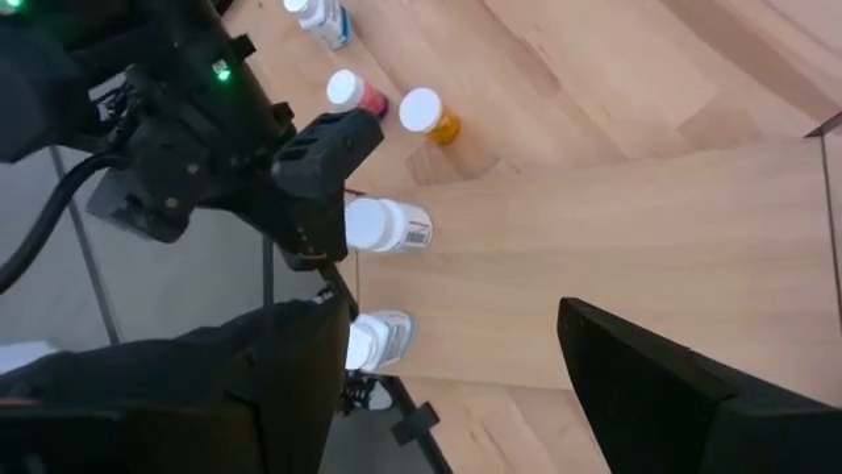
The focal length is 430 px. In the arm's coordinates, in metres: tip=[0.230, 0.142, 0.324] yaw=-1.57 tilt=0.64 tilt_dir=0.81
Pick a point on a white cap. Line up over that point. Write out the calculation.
White cap: pixel (422, 107)
Going straight down, the gripper lands at: (590, 283)
Error right in the image ≈ -0.151 m
Error up in the image ≈ 0.173 m
Image right, in the arm's axes = (cos(yaw), sin(yaw)) = (cos(-1.57), sin(-1.57)) = (0.001, -1.000)
Image up, in the arm's axes = (-sin(yaw), cos(yaw)) = (1.000, 0.001)
Move = error right × image right + error up × image up = -0.151 × (0.001, -1.000) + 0.173 × (1.000, 0.001) = (0.173, 0.151) m
Goal = tip + move = (0.230, 0.142) + (0.173, 0.151) = (0.403, 0.293) m
Distance to move = √(0.173² + 0.151²) = 0.230 m
Lined up before moving (within 0.02 m)? 0.230 ≥ 0.02, so no
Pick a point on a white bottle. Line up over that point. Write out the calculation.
White bottle: pixel (382, 329)
Going straight down, the gripper lands at: (590, 283)
Error right in the image ≈ -0.170 m
Error up in the image ≈ -0.044 m
Image right, in the arm's axes = (cos(yaw), sin(yaw)) = (cos(-1.57), sin(-1.57)) = (0.001, -1.000)
Image up, in the arm's axes = (-sin(yaw), cos(yaw)) = (1.000, 0.001)
Move = error right × image right + error up × image up = -0.170 × (0.001, -1.000) + (-0.044) × (1.000, 0.001) = (-0.044, 0.170) m
Goal = tip + move = (0.230, 0.142) + (-0.044, 0.170) = (0.186, 0.312) m
Distance to move = √((-0.044)² + 0.170²) = 0.176 m
Lined up before moving (within 0.02 m)? 0.176 ≥ 0.02, so no
